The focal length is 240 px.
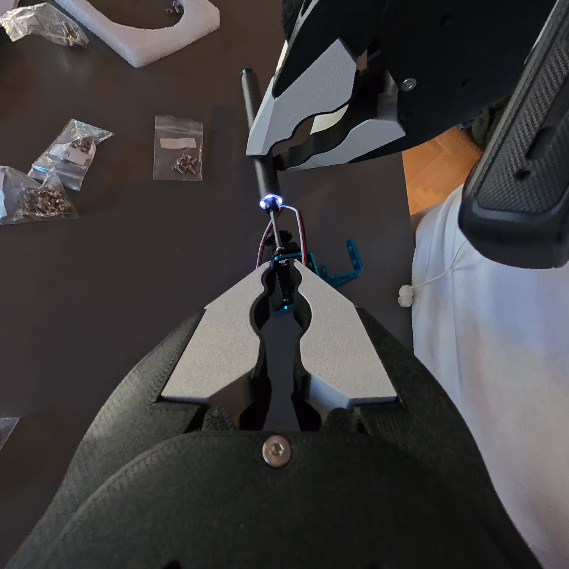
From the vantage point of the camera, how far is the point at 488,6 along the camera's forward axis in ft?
0.257

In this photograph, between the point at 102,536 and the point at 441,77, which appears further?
the point at 441,77

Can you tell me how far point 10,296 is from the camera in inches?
6.29

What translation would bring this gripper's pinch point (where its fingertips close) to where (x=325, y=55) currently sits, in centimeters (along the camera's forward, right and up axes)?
(-4.8, 1.9, 8.6)

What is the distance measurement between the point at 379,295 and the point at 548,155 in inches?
7.12

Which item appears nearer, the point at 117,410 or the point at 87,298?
the point at 117,410

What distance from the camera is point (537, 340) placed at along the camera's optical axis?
0.459 feet

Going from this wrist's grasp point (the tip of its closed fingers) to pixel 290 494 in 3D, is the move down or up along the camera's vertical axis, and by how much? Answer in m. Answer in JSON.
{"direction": "down", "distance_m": 0.053}

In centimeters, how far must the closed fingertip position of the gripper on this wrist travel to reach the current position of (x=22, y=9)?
30.2

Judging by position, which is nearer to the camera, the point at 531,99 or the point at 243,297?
the point at 531,99

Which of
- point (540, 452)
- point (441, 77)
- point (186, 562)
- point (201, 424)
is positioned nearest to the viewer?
point (186, 562)

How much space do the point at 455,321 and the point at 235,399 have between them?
0.181 m

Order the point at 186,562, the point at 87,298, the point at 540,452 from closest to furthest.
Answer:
the point at 186,562 → the point at 540,452 → the point at 87,298

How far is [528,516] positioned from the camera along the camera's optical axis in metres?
0.133

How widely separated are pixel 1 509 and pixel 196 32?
409 millimetres

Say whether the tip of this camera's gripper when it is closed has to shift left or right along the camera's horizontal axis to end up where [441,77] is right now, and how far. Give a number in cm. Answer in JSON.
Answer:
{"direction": "right", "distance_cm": 6.8}

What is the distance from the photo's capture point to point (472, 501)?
1.81 inches

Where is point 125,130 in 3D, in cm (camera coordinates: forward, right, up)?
(20.9, -13.9, 13.5)

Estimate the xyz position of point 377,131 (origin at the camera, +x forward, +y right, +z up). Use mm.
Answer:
(139, 54, 89)

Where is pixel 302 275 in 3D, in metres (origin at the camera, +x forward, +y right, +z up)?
(0.116, 0.009, 0.004)

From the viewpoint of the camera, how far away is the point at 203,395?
0.065m

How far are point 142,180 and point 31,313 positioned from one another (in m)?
0.125

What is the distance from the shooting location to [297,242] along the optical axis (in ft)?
0.724

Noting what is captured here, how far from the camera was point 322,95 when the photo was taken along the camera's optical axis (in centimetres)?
12.3

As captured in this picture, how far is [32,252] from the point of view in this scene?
169 millimetres

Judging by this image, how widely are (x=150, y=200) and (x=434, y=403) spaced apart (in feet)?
0.745

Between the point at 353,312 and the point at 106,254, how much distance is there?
0.186m
